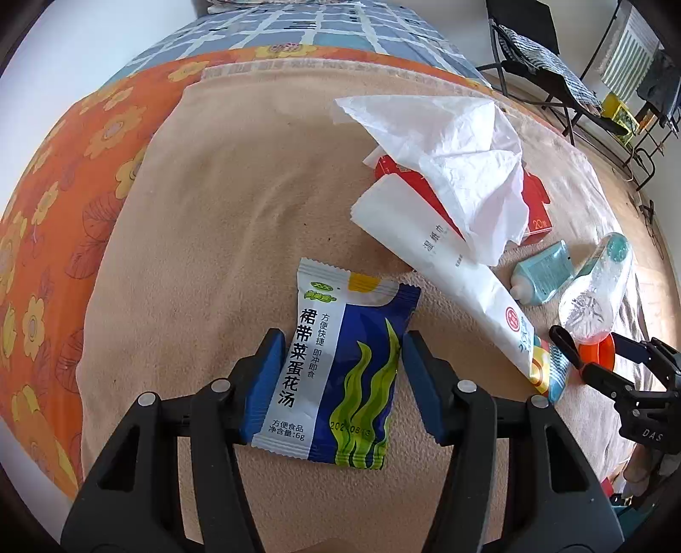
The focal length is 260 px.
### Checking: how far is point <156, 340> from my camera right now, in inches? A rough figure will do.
5

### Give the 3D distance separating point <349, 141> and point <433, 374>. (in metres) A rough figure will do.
0.18

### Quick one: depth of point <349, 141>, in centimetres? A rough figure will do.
19

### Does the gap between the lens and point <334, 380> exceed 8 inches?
No

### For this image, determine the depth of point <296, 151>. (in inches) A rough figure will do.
7

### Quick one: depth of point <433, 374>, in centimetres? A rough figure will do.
8

